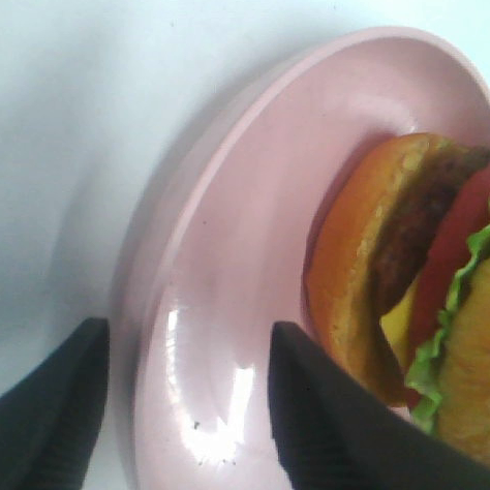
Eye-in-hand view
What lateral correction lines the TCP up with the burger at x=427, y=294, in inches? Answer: 2.8 inches to the right
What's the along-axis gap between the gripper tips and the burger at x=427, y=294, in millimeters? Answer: around 35 millimeters
